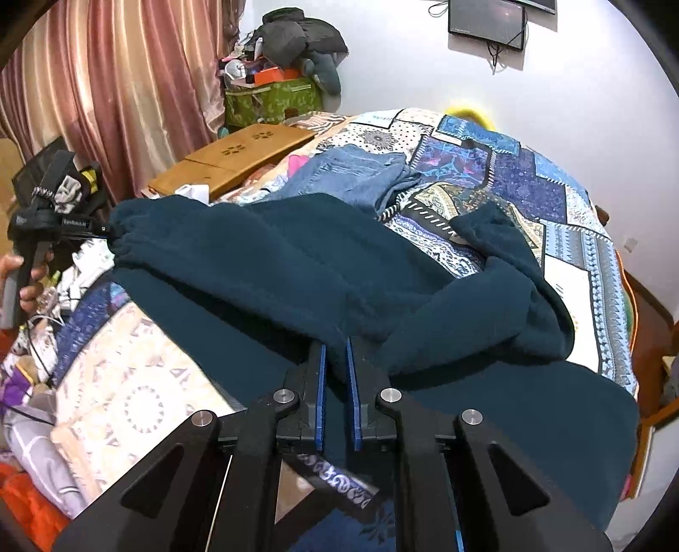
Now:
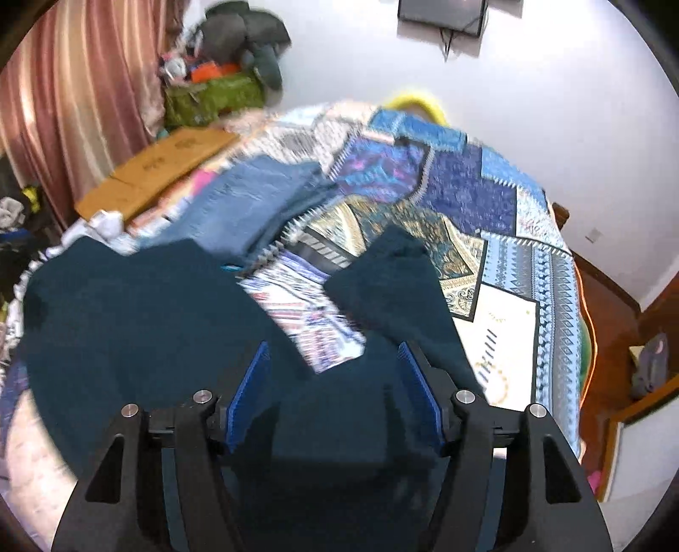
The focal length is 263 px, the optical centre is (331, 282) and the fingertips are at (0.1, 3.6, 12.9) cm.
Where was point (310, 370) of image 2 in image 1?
[451, 275]
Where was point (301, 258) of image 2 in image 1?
[411, 220]
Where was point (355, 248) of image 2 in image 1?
[452, 217]
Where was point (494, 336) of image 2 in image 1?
[561, 288]
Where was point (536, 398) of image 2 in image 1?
[598, 335]
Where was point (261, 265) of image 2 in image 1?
[386, 220]
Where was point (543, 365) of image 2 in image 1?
[599, 315]
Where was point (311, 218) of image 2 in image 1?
[414, 192]
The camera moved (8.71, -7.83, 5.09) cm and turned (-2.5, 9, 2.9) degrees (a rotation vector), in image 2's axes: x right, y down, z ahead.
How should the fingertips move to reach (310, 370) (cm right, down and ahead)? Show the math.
Match in image 1: (451, 275)
Lens distortion: small
With the camera's turn undone = (451, 275) rotated by (2.5, -9, -2.9) degrees = (404, 259)
Parallax in y = 259 − 370 = -111 px
Pixels from centre = 259 − 282 = -23 px
Depth = (focal length × move down − pixels from centre × move ahead) ÷ parallax = (263 × (-7.83) − (-23) × 5.09) ÷ (-111) = (-2059.29 − (-117.07)) ÷ (-111) = -1942.22 ÷ (-111) = 17.5 cm
Right of the camera ≈ -1.5 cm
Down from the camera ≈ 6.1 cm
Offset = (right, down, depth) − fingertips = (-1.5, 6.1, 17.5) − (0.1, 3.6, 12.9) = (-1.6, 2.5, 4.6) cm
Between the fingers? no
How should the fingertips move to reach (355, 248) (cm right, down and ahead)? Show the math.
Match in image 1: (452, 217)
Lens distortion: too large to triangulate
Depth by eye ≈ 32.1 cm
Right of the camera = (x − centre x) × depth ÷ focal length = (355 − 331) × 32.1 ÷ 263 = 2.9 cm
Down from the camera = (y − centre y) × depth ÷ focal length = (248 − 282) × 32.1 ÷ 263 = -4.1 cm
Offset = (right, down, depth) − fingertips = (2.9, -4.1, 32.1) − (0.1, 3.6, 12.9) = (2.8, -7.7, 19.2) cm
Between the fingers? no
